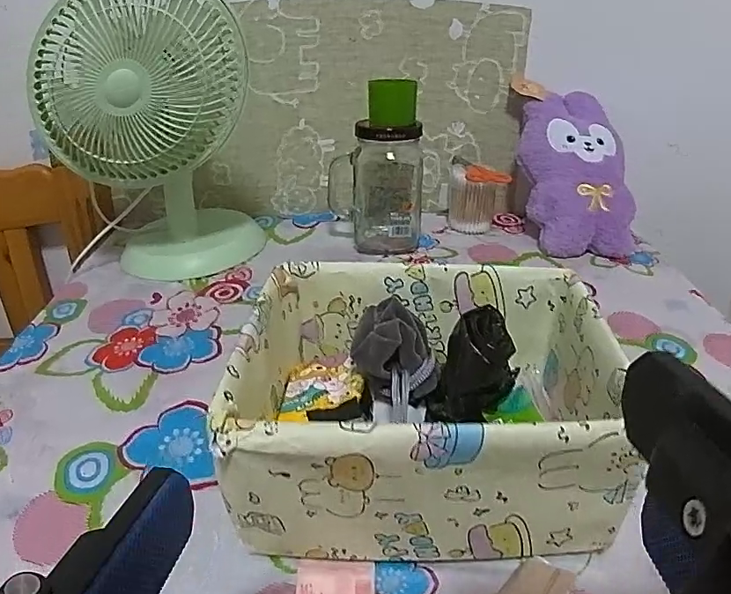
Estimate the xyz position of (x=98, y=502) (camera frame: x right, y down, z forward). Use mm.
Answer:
(-168, 124, 289)

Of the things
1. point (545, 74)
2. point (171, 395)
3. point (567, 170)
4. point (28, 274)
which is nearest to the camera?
point (171, 395)

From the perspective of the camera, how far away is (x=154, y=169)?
482mm

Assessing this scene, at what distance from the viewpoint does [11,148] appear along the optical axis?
2.122 ft

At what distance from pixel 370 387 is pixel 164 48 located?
33.3 cm

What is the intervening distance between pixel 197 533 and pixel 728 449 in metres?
0.280

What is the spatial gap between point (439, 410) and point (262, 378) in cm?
10.3

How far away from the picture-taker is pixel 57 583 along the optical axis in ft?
0.226

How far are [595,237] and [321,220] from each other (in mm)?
342

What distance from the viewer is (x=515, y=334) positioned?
34.9 centimetres

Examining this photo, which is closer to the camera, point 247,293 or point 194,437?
point 194,437

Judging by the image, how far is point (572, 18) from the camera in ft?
1.968

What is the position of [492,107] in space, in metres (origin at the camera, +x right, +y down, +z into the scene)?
(0.161, -0.246, 0.660)

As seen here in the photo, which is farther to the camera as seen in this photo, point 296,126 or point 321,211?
point 321,211

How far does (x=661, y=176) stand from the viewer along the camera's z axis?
70.1 centimetres

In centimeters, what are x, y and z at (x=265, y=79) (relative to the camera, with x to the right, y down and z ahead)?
(-12.9, -27.3, 63.8)

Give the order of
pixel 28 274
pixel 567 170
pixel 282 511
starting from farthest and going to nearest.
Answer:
pixel 28 274
pixel 567 170
pixel 282 511

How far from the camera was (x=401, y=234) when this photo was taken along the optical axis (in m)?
0.579

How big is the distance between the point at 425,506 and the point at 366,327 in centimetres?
11.7

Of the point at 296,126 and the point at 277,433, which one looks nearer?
the point at 277,433

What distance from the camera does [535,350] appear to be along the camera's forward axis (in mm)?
353

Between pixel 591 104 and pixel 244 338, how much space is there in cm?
56.3

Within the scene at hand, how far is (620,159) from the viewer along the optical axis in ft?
1.957
